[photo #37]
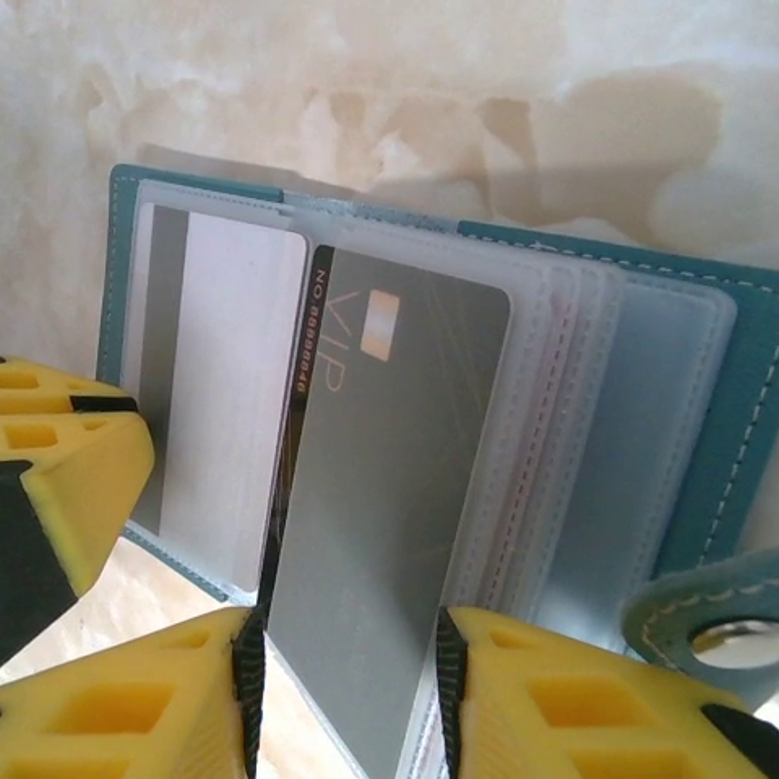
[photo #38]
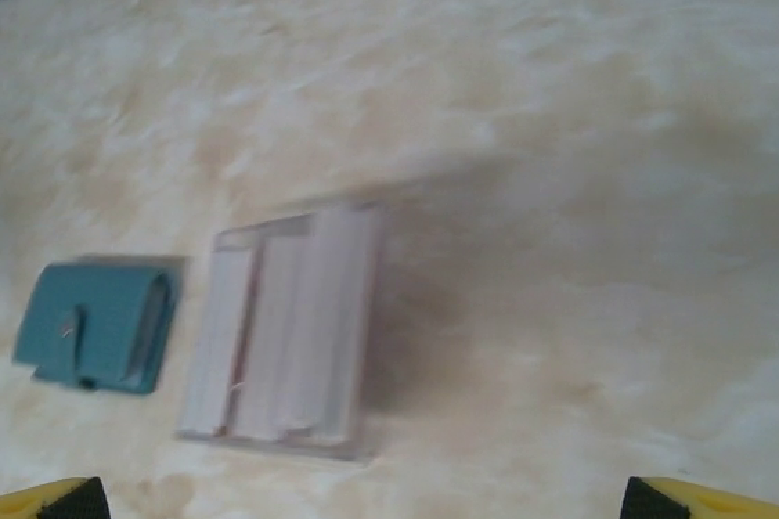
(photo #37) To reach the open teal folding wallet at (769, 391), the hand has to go right.
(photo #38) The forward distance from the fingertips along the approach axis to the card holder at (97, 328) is 21.0 cm.
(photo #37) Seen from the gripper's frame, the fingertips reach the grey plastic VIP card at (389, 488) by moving 0.7 cm to the right, 1.0 cm up and 2.4 cm forward.
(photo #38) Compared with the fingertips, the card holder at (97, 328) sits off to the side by 15.5 cm to the left.
